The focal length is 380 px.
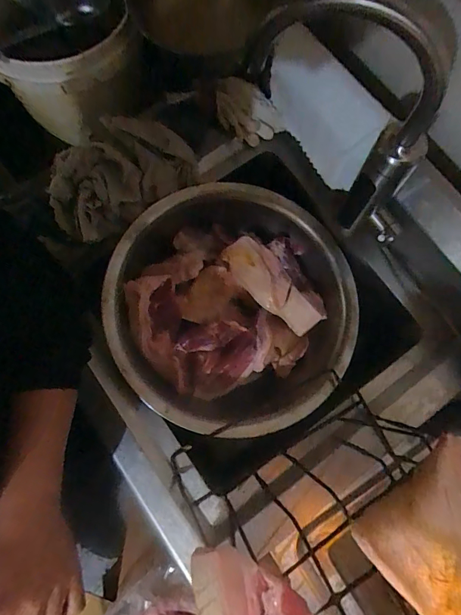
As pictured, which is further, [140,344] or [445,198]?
[140,344]

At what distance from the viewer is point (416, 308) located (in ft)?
2.040

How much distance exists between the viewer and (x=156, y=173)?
0.642 m

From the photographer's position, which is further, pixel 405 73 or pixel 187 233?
pixel 187 233

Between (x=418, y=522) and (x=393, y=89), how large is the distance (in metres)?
0.635

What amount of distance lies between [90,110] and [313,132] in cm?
38.6

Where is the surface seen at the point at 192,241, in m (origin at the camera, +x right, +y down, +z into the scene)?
(-0.071, -0.125, 0.722)

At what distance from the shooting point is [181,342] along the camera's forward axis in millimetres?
660

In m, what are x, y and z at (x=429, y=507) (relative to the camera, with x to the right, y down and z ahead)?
(0.154, 0.155, 0.298)

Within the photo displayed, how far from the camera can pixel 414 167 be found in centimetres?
42.8

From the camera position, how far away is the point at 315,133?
0.628 m

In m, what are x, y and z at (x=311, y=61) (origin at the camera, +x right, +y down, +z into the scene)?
(0.132, -0.397, 0.621)

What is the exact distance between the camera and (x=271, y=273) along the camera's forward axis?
2.286ft

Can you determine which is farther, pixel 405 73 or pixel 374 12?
pixel 405 73

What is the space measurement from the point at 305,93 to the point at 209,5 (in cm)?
29.6

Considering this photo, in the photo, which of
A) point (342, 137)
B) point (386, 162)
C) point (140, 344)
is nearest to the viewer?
point (386, 162)

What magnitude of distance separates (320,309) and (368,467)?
0.277m

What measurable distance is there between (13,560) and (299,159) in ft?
2.182

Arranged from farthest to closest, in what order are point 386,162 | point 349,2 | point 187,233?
point 187,233 → point 386,162 → point 349,2

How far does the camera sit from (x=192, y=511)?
1.712 feet

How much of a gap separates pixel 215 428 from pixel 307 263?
13.75 inches

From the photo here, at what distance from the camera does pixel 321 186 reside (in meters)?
0.659

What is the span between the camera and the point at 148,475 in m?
0.554
